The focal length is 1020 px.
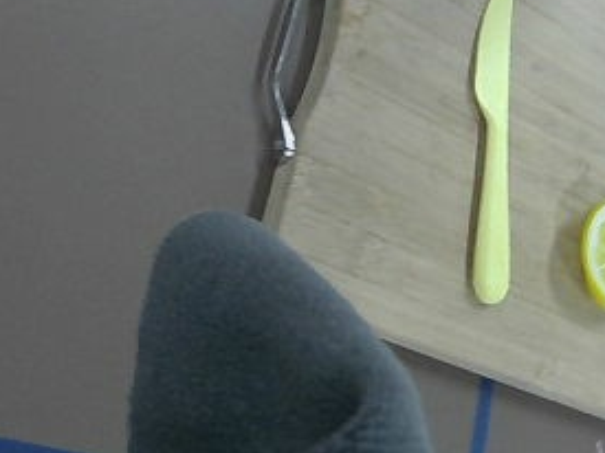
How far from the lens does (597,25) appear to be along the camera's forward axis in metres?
0.600

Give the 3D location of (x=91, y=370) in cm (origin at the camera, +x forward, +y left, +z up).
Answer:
(42.6, 8.6, -5.9)

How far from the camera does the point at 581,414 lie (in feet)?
1.933

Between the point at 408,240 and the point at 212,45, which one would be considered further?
the point at 408,240

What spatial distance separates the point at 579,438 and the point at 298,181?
0.241 m

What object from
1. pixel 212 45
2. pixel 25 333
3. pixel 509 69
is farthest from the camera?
pixel 509 69

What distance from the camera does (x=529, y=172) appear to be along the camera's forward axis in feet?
1.831

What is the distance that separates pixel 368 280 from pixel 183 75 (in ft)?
0.429

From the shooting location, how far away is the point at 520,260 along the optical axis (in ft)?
1.802

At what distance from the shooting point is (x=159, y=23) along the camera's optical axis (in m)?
0.452

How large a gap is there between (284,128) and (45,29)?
0.118m

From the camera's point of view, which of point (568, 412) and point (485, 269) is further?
point (568, 412)

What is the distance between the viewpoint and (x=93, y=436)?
42.5 centimetres

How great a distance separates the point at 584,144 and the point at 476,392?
0.157m

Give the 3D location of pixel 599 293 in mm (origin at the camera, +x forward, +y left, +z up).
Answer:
(559, -162, -36)

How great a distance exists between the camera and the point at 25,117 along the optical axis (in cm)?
41.5

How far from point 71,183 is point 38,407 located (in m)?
0.090

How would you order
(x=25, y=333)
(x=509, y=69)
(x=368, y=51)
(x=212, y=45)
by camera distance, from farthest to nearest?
1. (x=509, y=69)
2. (x=368, y=51)
3. (x=212, y=45)
4. (x=25, y=333)

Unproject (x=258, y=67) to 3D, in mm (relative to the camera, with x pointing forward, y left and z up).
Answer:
(480, 21, 75)

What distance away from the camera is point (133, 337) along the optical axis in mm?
436

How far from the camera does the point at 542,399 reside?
22.52 inches

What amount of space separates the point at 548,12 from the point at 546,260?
0.142m
